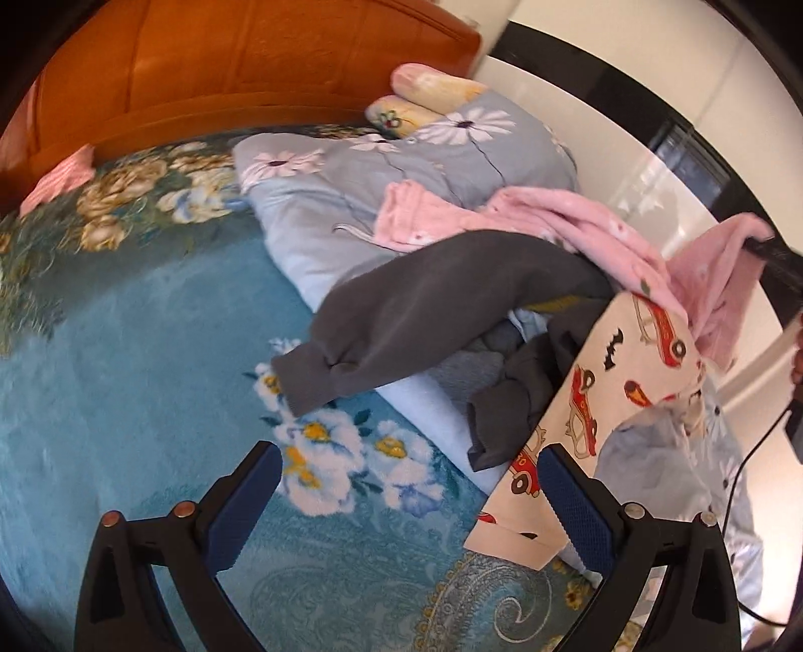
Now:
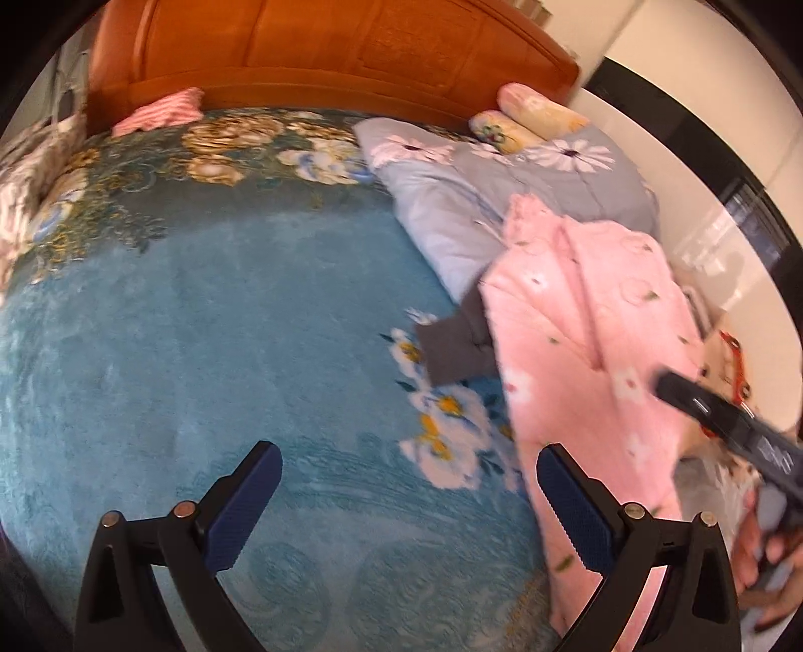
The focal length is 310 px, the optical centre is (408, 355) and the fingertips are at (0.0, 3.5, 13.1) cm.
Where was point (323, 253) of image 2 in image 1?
[192, 301]
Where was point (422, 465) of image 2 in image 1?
[292, 496]
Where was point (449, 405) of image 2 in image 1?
[316, 432]
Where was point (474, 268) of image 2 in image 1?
[329, 283]
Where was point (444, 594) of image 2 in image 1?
[336, 614]
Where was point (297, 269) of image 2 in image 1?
[169, 325]
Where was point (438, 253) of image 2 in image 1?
[297, 274]
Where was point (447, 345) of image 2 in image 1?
[302, 372]
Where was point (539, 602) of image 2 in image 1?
[450, 613]
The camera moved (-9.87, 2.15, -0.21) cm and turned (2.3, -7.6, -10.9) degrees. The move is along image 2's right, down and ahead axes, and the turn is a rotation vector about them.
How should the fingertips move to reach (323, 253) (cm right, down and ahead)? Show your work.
In image 1: (192, 301)
Lens distortion: too large to triangulate
Depth ≈ 31.8 cm
Right of the camera ≈ -9.2 cm
Down from the camera ≈ -11.2 cm
Offset = (right, down, depth) - fingertips = (-9.2, -11.2, 31.8) - (0.0, 3.5, 13.1) = (-9.2, -14.7, 18.7) cm
Between the fingers? no
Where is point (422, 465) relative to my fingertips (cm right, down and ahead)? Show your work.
In image 1: (292, 496)
Lens distortion: too large to triangulate
Depth ≈ 23.5 cm
Right of the camera ≈ 1.2 cm
Down from the camera ≈ 8.8 cm
Offset = (right, down, depth) - fingertips = (1.2, 8.8, 23.5) - (0.0, 3.5, 13.1) = (1.2, 5.3, 10.4) cm
Between the fingers? no
